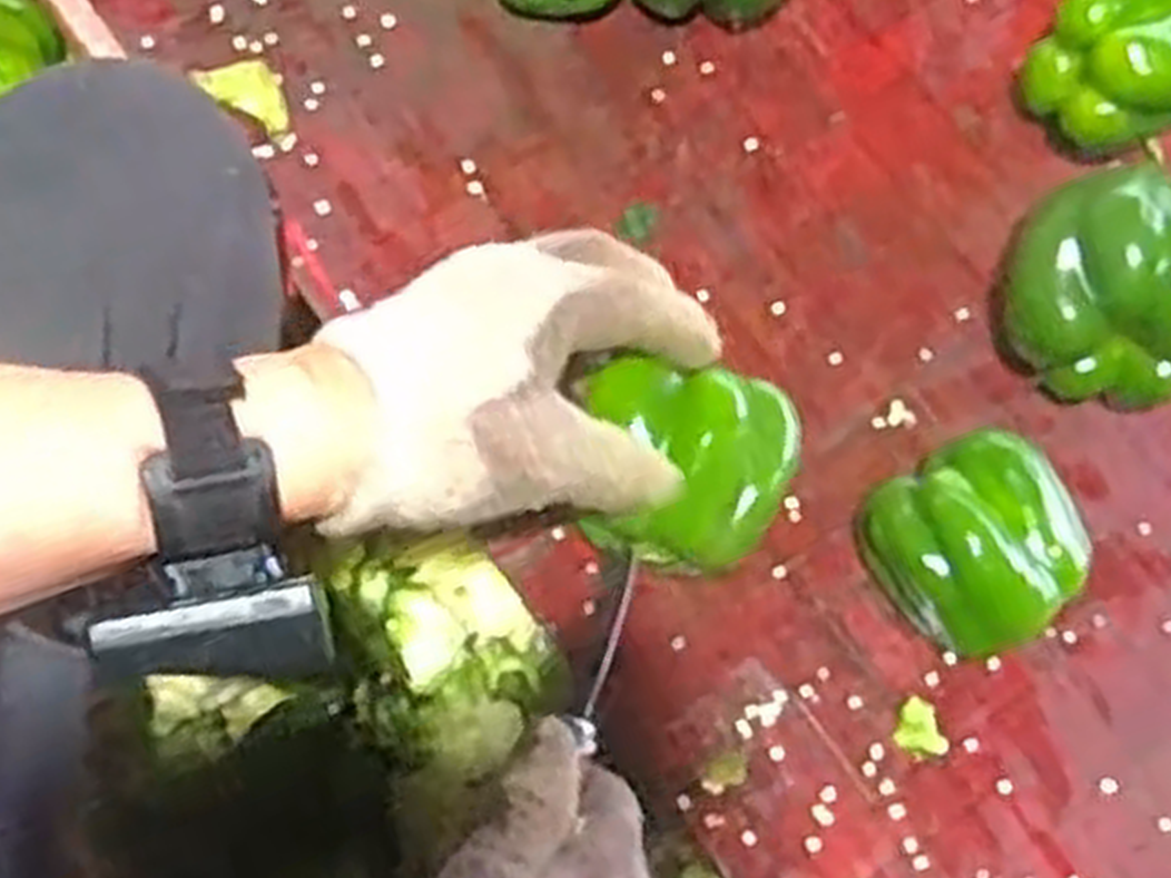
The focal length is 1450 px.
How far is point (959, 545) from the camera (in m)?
0.49
